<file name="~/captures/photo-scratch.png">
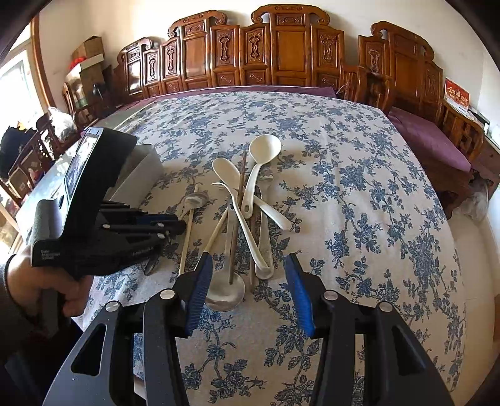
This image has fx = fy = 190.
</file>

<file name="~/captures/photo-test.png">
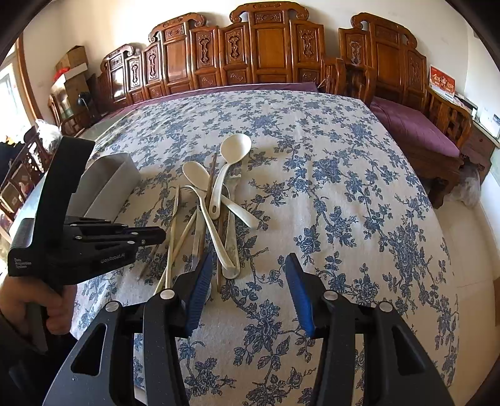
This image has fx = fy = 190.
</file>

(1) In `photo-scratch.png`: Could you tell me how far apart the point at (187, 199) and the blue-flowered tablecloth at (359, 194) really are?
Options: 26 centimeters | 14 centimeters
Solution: 26 centimeters
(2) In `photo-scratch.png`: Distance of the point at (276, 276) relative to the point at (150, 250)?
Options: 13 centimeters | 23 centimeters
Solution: 13 centimeters
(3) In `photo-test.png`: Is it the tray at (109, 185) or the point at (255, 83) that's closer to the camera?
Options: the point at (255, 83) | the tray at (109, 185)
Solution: the tray at (109, 185)
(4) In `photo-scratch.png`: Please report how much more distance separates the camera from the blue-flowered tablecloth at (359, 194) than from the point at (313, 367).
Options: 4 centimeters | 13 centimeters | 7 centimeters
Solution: 13 centimeters
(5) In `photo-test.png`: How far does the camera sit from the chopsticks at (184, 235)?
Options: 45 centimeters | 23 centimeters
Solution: 23 centimeters
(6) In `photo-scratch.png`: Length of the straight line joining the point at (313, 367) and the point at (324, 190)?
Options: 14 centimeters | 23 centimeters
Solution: 23 centimeters
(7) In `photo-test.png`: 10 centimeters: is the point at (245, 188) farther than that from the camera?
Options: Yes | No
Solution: Yes
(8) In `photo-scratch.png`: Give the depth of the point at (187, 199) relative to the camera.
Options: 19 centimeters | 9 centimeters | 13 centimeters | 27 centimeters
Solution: 27 centimeters
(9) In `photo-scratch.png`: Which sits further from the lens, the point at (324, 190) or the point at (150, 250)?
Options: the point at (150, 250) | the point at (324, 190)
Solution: the point at (324, 190)
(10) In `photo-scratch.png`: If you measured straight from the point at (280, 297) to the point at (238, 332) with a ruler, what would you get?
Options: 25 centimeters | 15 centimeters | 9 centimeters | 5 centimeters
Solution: 5 centimeters
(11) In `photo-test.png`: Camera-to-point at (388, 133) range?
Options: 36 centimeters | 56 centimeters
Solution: 36 centimeters
